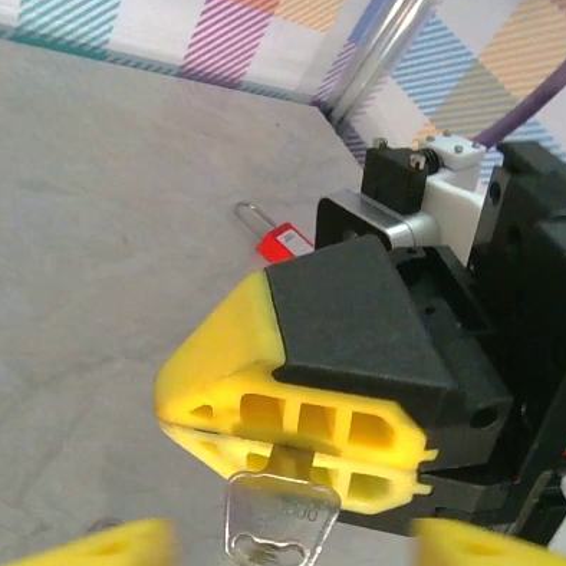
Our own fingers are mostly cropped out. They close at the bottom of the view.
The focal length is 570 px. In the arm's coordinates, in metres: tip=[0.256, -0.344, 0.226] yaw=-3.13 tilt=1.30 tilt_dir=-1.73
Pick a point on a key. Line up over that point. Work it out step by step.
Key: pixel (280, 527)
Where the gripper would land: below the image
Error right in the image ≈ 0.013 m
Error up in the image ≈ 0.020 m
Image right, in the arm's axes = (cos(yaw), sin(yaw)) = (cos(-3.13), sin(-3.13)) = (-1.000, -0.012)
Image up, in the arm's axes = (-sin(yaw), cos(yaw)) = (0.012, -1.000)
Move = error right · image right + error up · image up = 0.013 · (-1.000, -0.012) + 0.020 · (0.012, -1.000) = (-0.013, -0.020) m
New position = tip + move = (0.256, -0.344) + (-0.013, -0.020) = (0.243, -0.364) m
Distance to move = √((-0.013)² + (-0.020)²) = 0.024 m
Lined up before moving (within 0.02 m)? 0.024 ≥ 0.02, so no
